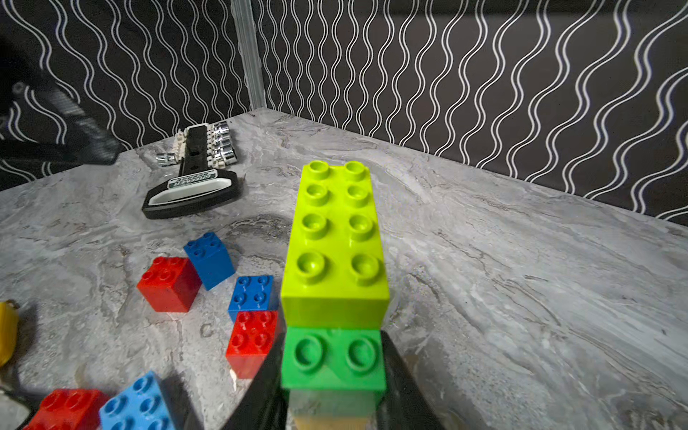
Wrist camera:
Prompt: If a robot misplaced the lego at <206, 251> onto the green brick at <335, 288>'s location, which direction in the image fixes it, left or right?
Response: Left

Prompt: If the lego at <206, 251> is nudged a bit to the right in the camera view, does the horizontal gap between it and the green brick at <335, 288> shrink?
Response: Yes

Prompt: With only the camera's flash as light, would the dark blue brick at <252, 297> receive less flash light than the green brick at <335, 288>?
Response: Yes

